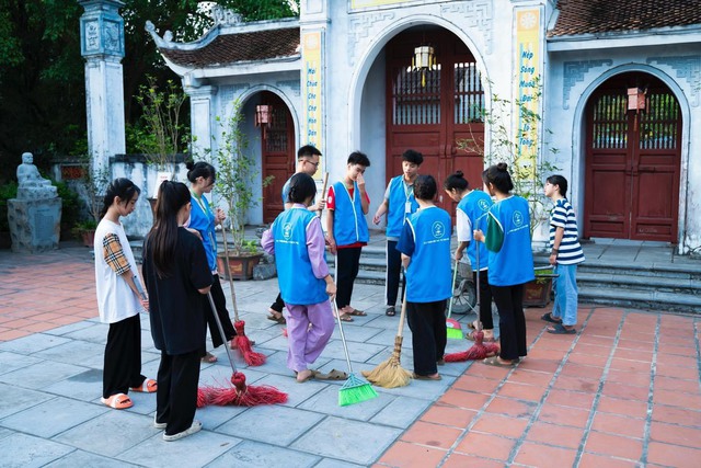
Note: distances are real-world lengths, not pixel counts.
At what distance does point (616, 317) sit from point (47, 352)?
5493 mm

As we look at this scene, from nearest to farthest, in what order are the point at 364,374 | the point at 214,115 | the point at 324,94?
the point at 364,374 < the point at 324,94 < the point at 214,115

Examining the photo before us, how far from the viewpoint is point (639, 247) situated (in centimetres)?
942

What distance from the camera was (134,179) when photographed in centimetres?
1230

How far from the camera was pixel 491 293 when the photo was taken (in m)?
5.82

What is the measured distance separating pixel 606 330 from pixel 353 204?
272 centimetres

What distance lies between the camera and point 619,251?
9047mm

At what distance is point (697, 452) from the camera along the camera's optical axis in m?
3.76

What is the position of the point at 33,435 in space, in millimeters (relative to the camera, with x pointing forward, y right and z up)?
(4035, -1919, -1219)

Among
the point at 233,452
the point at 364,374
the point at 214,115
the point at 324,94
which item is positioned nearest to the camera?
the point at 233,452

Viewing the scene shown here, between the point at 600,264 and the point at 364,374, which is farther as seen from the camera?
the point at 600,264

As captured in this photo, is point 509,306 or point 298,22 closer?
point 509,306

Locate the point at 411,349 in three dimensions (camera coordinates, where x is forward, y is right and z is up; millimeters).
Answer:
(5785, 527, -998)

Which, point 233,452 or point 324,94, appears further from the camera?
point 324,94

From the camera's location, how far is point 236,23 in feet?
41.7

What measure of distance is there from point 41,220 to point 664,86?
10.3 meters

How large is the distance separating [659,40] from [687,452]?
633 centimetres

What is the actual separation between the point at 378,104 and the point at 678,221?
509 centimetres

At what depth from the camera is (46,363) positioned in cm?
549

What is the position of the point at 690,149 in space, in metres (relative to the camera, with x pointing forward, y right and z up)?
(8.73, 4.45, 1.10)

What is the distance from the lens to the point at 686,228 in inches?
346

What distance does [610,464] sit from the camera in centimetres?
360

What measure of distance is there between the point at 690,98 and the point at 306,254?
656cm
